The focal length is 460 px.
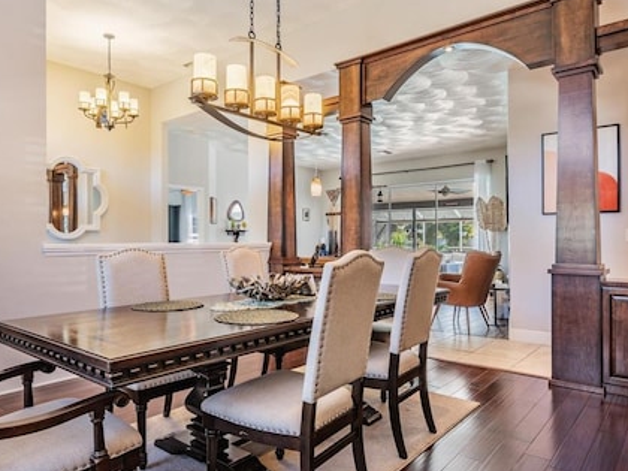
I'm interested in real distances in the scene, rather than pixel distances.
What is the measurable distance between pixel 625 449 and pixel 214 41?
5287 mm

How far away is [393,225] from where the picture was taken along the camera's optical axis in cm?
1100

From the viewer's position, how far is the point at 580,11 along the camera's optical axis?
3394 mm

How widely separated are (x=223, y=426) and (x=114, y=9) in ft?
14.6

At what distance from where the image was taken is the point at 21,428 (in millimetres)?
1231

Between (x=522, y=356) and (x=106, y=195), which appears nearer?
(x=522, y=356)

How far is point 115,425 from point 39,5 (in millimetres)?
3436

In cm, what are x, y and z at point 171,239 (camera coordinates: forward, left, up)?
(863, 270, -9)

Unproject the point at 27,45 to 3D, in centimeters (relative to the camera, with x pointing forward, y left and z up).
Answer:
(346, 216, 143)

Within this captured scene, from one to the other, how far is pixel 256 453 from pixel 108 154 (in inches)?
211

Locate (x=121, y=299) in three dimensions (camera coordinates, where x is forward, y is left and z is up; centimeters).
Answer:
(271, 115, -39)

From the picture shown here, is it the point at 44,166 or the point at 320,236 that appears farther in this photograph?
the point at 320,236

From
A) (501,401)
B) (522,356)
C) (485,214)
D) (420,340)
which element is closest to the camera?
(420,340)

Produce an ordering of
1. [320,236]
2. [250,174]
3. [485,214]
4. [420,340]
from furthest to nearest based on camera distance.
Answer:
1. [320,236]
2. [485,214]
3. [250,174]
4. [420,340]

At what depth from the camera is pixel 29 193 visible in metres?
3.44

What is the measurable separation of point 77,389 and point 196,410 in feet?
5.41

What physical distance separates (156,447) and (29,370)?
0.85m

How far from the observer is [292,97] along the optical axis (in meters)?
3.17

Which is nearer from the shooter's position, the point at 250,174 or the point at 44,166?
the point at 44,166

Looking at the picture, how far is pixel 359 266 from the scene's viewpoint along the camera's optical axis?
1.82 m

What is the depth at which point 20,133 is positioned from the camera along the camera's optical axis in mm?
3400

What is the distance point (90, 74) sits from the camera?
6235 millimetres

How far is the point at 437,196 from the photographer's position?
1017 centimetres
